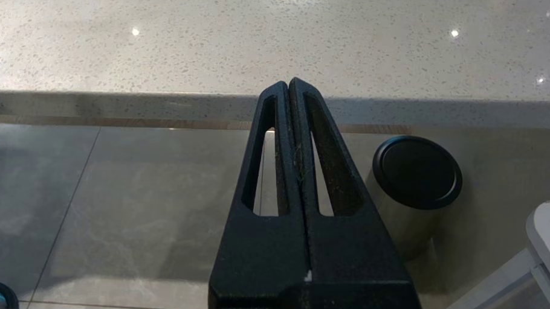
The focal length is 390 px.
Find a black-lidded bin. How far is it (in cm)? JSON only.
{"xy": [416, 169], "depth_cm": 91.2}
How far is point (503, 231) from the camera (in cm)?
75.8
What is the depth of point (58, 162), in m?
1.291
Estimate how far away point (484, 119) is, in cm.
35.9
